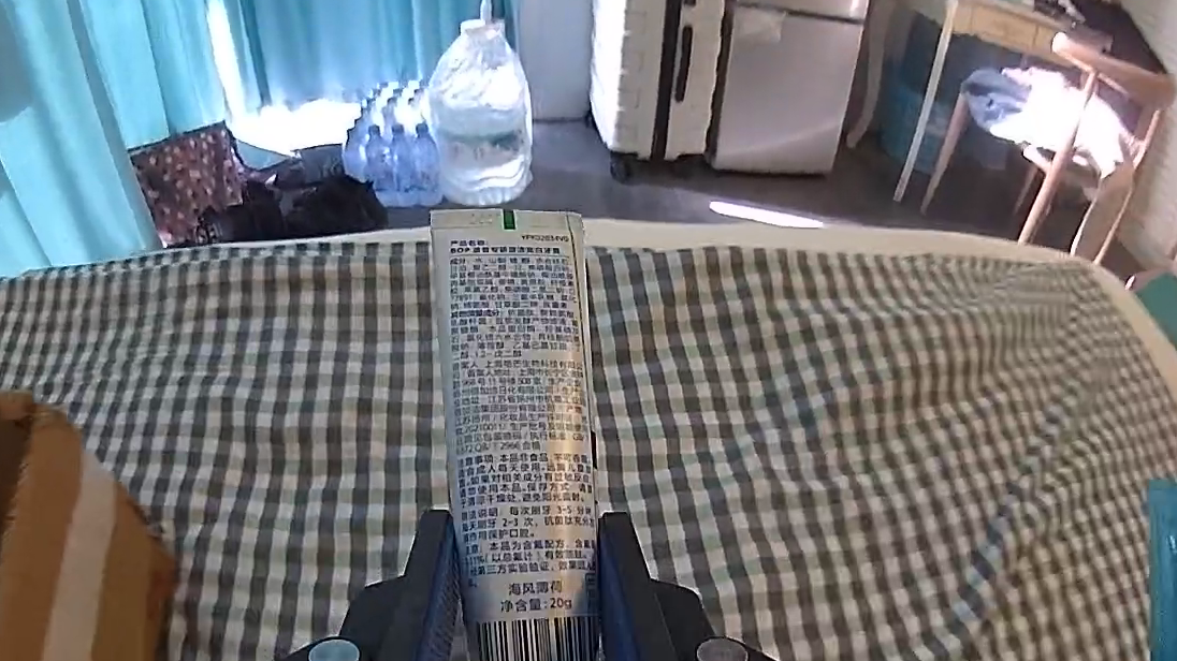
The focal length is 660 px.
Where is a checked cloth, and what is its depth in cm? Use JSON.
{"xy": [817, 401], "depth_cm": 39.8}
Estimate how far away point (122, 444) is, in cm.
37.9
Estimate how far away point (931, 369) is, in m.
0.404
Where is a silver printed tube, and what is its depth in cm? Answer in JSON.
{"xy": [516, 381], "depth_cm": 12.0}
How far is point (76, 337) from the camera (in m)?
0.439
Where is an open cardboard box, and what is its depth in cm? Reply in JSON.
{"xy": [44, 487], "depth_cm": 21.6}
